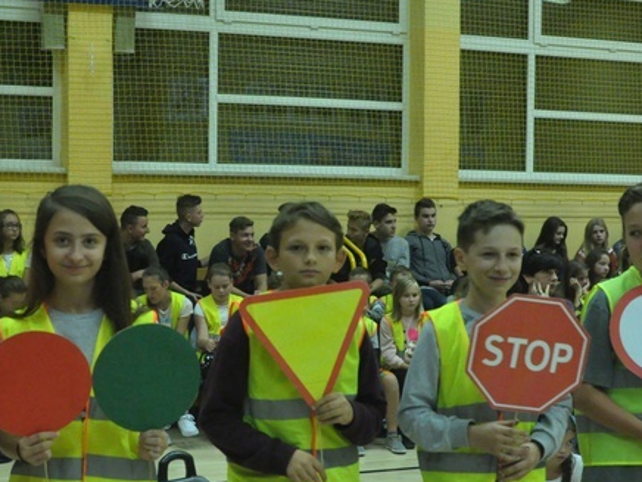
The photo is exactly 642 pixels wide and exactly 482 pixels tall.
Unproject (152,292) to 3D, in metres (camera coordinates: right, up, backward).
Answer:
(-1.25, -0.38, -8.40)

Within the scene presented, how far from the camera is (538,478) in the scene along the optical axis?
297 centimetres

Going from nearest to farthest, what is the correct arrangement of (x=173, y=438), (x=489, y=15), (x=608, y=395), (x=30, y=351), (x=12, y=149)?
(x=30, y=351) → (x=608, y=395) → (x=173, y=438) → (x=12, y=149) → (x=489, y=15)

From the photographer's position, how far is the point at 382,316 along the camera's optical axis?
893 centimetres

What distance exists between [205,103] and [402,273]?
329 centimetres

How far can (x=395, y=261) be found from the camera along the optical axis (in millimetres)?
10278

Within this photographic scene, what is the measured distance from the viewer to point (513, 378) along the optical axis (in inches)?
112

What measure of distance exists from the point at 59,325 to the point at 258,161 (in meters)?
8.88

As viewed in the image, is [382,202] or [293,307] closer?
[293,307]

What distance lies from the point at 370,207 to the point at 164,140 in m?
2.23

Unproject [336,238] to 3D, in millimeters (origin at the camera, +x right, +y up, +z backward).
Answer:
(40, 7, -2982)

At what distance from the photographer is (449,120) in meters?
12.1

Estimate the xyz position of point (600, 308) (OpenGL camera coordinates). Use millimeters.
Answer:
(725, -177, -3005)

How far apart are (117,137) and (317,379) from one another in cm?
840

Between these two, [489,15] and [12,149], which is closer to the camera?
[12,149]

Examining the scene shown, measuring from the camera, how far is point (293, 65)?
1177 cm

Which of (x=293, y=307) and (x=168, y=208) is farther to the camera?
(x=168, y=208)

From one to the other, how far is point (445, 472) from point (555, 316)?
0.49m

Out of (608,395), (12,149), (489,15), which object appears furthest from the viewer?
(489,15)

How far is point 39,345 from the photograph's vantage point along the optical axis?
2.47 m

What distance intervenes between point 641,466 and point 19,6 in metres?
8.76

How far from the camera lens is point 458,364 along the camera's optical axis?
118 inches

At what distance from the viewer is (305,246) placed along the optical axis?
292 centimetres
